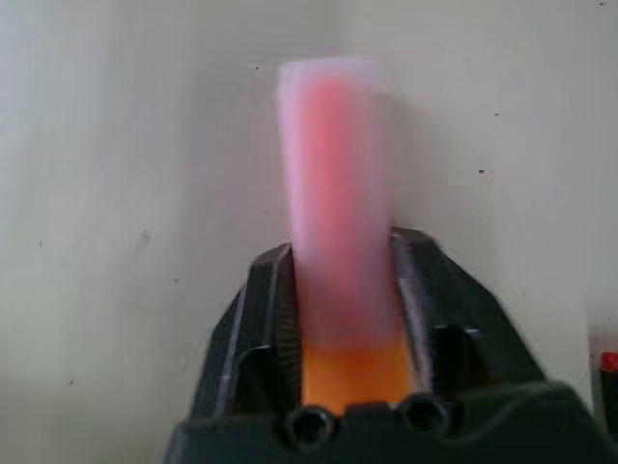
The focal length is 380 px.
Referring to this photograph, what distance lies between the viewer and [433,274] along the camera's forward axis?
74mm

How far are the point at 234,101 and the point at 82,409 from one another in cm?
9.4

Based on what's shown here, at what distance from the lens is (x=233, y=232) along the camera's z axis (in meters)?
0.101

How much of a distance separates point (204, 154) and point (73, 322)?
5.9 centimetres

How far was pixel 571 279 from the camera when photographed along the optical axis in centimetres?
10.1

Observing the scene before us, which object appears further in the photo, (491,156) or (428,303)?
(491,156)

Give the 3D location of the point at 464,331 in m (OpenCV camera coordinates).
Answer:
(0.027, 0.017, 0.065)

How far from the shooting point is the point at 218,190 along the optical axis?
0.104 meters

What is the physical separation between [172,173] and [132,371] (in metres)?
0.055

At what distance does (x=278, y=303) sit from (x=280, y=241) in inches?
0.92

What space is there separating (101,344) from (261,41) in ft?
0.315

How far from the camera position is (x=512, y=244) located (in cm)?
9.9

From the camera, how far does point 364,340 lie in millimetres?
88

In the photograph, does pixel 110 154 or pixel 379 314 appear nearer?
pixel 379 314

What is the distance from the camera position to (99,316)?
104 millimetres

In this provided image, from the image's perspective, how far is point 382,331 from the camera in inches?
3.50

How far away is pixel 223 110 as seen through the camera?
0.351 feet

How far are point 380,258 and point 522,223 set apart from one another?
0.042m

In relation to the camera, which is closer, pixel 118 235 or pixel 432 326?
pixel 432 326

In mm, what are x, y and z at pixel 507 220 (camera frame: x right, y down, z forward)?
(53, -3, 100)

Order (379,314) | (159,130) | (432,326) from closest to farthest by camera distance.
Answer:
1. (432,326)
2. (379,314)
3. (159,130)

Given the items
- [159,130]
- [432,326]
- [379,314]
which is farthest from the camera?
[159,130]

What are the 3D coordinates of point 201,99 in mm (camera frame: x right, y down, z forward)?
(-30, -38, 109)
